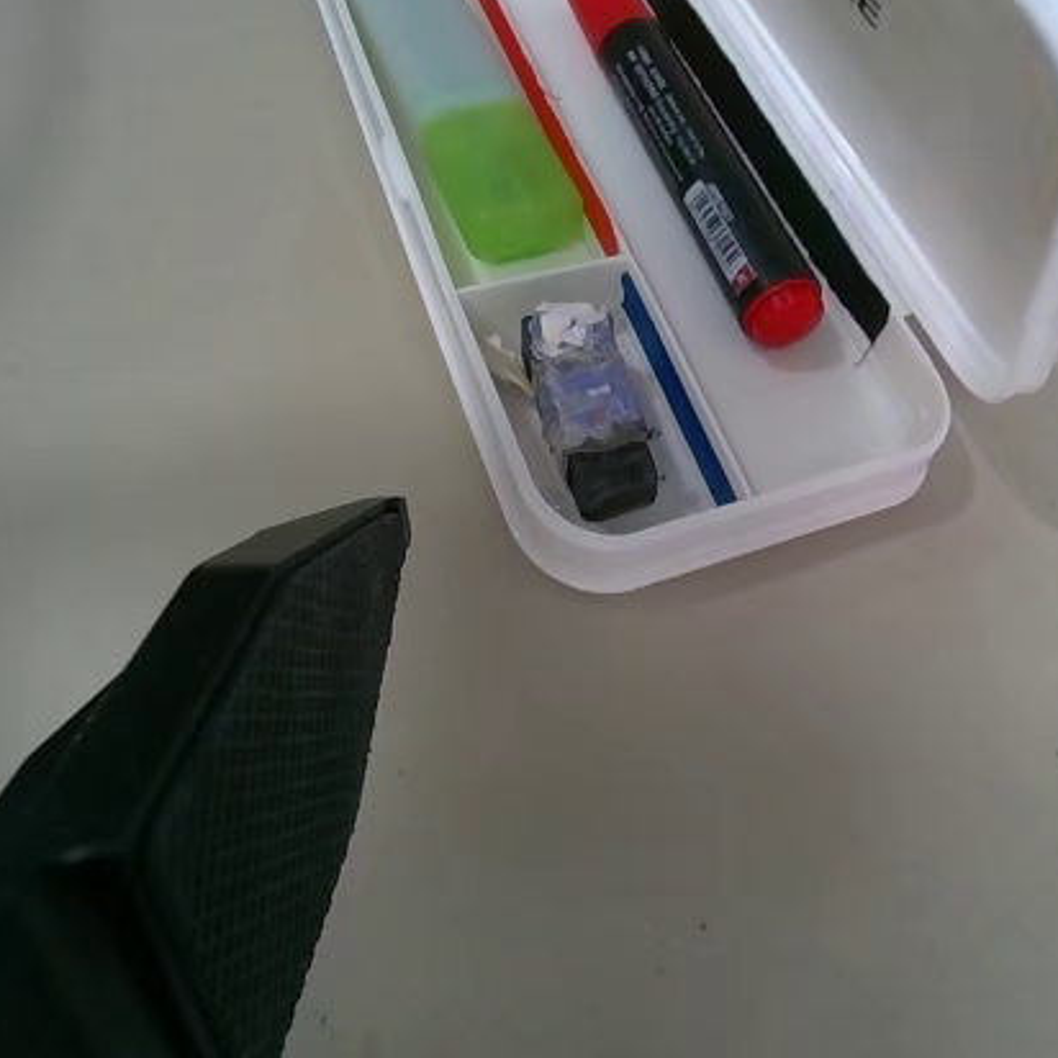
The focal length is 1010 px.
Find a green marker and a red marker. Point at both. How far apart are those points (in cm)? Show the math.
Green marker: at (460, 116), depth ≈ 22.1 cm
Red marker: at (694, 150), depth ≈ 22.5 cm
Difference across the image ≈ 5.2 cm
Depth difference = 22.5 - 22.1 = 0.4 cm
Straight-line distance = √(difference across the image² + depth difference²) = √(5.2² + 0.4²) = 5.2 cm
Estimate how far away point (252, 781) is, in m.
0.07
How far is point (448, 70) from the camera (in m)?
0.23
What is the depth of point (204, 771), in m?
0.06
